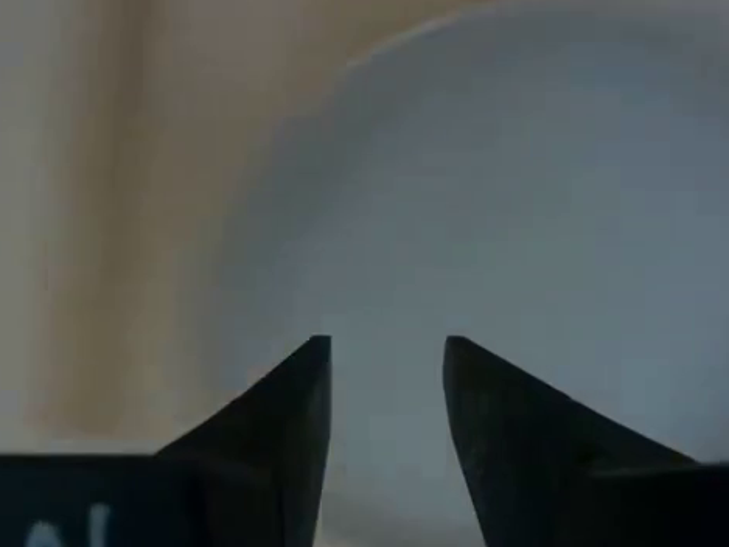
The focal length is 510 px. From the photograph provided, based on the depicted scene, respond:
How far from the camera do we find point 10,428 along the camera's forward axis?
0.168 meters

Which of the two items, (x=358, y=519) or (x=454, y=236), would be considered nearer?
(x=454, y=236)

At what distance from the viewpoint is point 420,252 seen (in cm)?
14.1

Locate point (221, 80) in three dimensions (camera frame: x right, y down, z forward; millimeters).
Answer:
(-34, -47, 120)

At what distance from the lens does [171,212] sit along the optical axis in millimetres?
135

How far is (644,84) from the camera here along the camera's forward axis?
0.402ft

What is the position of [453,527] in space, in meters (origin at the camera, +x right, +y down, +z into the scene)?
(0.034, 0.098, 0.194)

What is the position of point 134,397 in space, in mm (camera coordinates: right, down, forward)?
(-76, 41, 163)

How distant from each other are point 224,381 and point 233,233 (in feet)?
0.170

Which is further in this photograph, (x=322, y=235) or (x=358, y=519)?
(x=358, y=519)

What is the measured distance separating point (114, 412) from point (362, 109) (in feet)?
0.418

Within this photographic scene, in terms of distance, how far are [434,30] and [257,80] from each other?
0.043m

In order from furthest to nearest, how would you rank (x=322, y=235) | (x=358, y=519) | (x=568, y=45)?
(x=358, y=519)
(x=322, y=235)
(x=568, y=45)

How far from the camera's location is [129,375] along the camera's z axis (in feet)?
0.520

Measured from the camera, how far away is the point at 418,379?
162mm

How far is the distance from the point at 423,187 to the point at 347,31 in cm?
4.2

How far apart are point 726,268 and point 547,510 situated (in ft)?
0.386

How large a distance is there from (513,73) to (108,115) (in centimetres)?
10.0

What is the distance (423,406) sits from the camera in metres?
0.166

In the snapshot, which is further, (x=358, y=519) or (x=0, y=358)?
(x=358, y=519)

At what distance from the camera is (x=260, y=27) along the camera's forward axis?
0.115m

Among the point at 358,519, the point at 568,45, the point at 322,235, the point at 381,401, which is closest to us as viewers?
the point at 568,45

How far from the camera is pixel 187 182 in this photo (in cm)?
13.1
